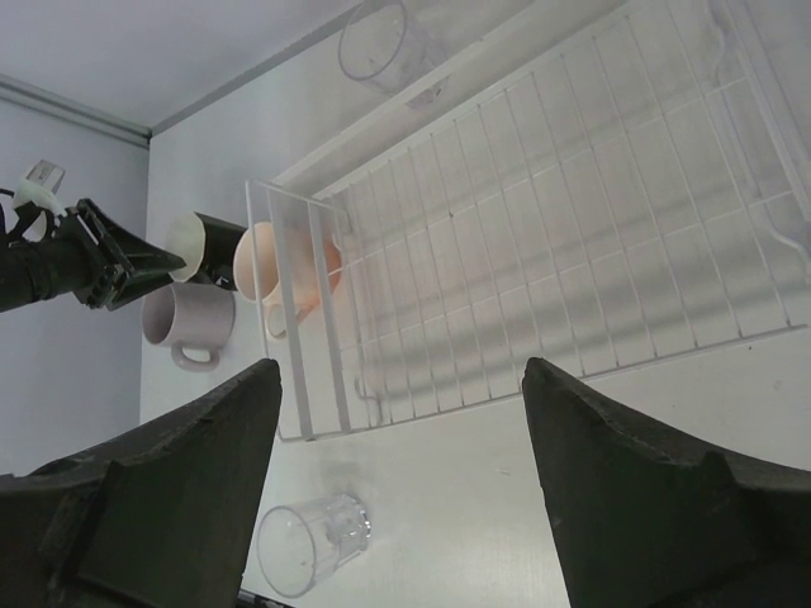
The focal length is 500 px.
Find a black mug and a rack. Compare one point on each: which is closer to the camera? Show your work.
Black mug: at (204, 240), depth: about 55.8 cm
Rack: at (601, 215), depth: about 41.4 cm
Compare the depths: 41.4 < 55.8
Answer: rack
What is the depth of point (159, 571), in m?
0.07
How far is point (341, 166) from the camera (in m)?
0.59
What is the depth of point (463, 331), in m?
0.48
